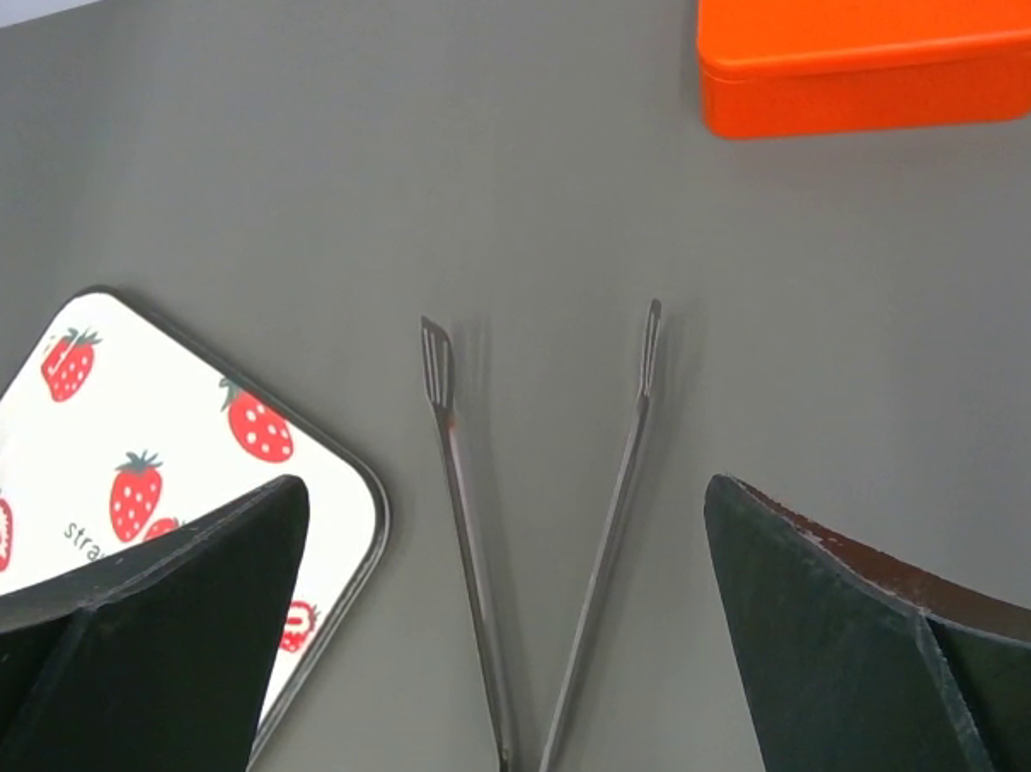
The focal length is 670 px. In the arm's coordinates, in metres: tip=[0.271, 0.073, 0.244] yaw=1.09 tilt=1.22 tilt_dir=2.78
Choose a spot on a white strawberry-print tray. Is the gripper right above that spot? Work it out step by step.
White strawberry-print tray: at (125, 433)
Going straight down, the gripper lands at: (640, 569)
Error right in the picture ≈ -0.371 m
Error up in the picture ≈ 0.103 m
Picture right, in the arm's axes = (cos(yaw), sin(yaw)) = (cos(1.09), sin(1.09)) = (0.462, 0.887)
Picture up, in the arm's axes = (-sin(yaw), cos(yaw)) = (-0.887, 0.462)
Move = error right × picture right + error up × picture up = -0.371 × (0.462, 0.887) + 0.103 × (-0.887, 0.462) = (-0.263, -0.281) m
Target = tip + move = (0.271, 0.073) + (-0.263, -0.281) = (0.008, -0.208) m
Distance to move = √((-0.263)² + (-0.281)²) = 0.385 m
Lined up (within 0.02 m)? 0.385 ≥ 0.02, so no
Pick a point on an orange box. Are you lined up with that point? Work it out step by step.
Orange box: at (800, 58)
Going straight down, the gripper lands at: (640, 569)
Error right in the picture ≈ 0.106 m
Error up in the picture ≈ 0.248 m
Picture right, in the arm's axes = (cos(yaw), sin(yaw)) = (cos(1.09), sin(1.09)) = (0.462, 0.887)
Picture up, in the arm's axes = (-sin(yaw), cos(yaw)) = (-0.887, 0.462)
Move = error right × picture right + error up × picture up = 0.106 × (0.462, 0.887) + 0.248 × (-0.887, 0.462) = (-0.171, 0.209) m
Target = tip + move = (0.271, 0.073) + (-0.171, 0.209) = (0.100, 0.282) m
Distance to move = √((-0.171)² + 0.209²) = 0.270 m
Lined up (within 0.02 m)? 0.270 ≥ 0.02, so no
